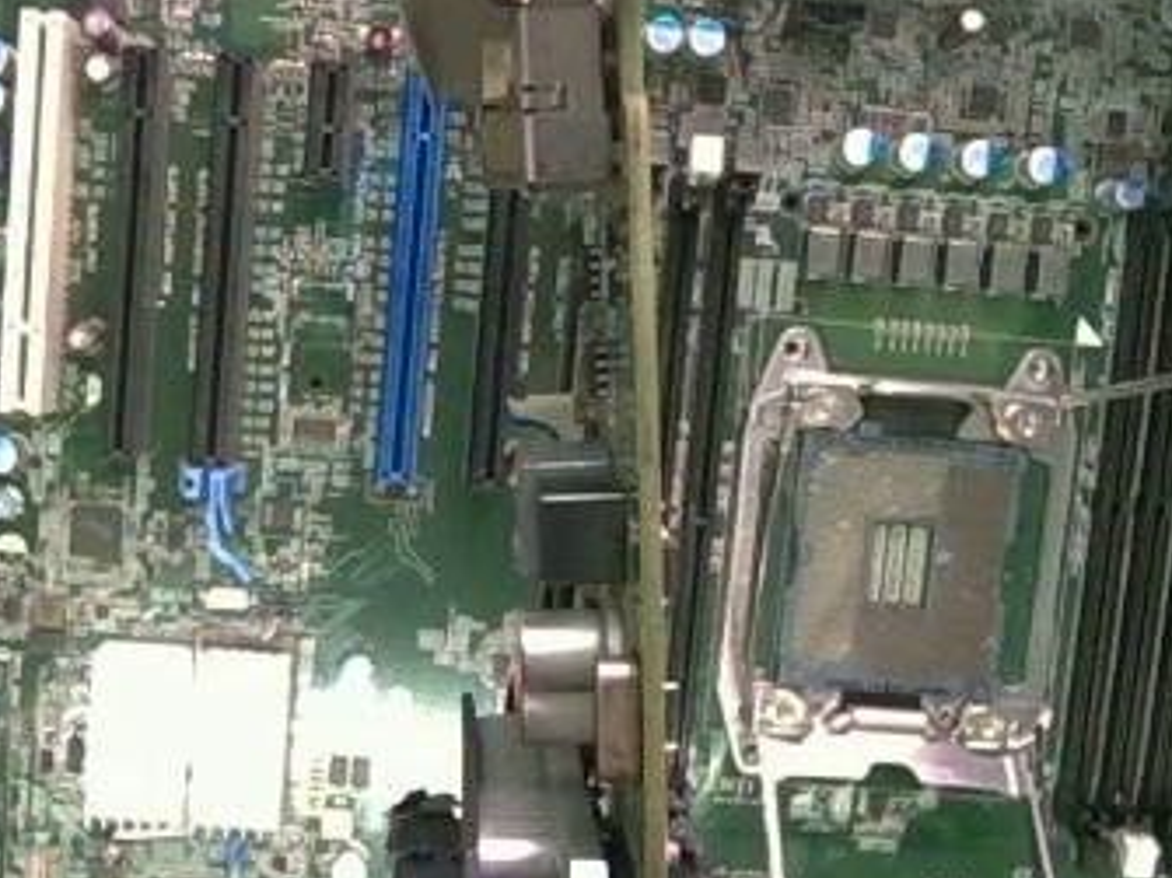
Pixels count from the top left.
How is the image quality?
The photo is soft and a bit blurry, with strong glare washing out the lower left.

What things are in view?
A green circuit board with a processor socket, black, blue and white slots, capacitors, chips and a board seen edge-on in front.

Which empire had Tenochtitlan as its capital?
The Aztec Empire

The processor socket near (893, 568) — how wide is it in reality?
3.1 inches.

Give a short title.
Close-up of a computer motherboard

